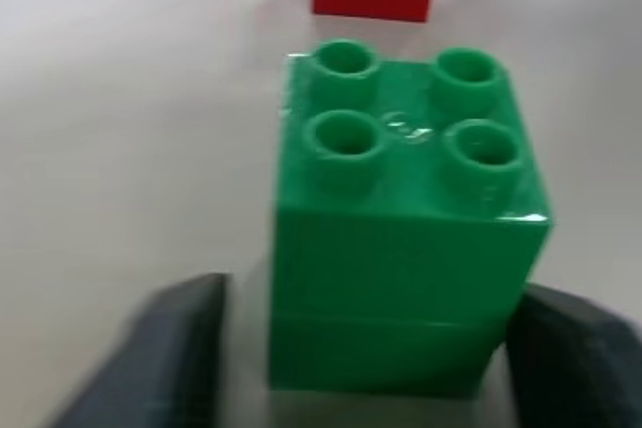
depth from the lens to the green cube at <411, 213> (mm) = 78
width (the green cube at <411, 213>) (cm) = 3.2
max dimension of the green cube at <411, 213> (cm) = 4.8
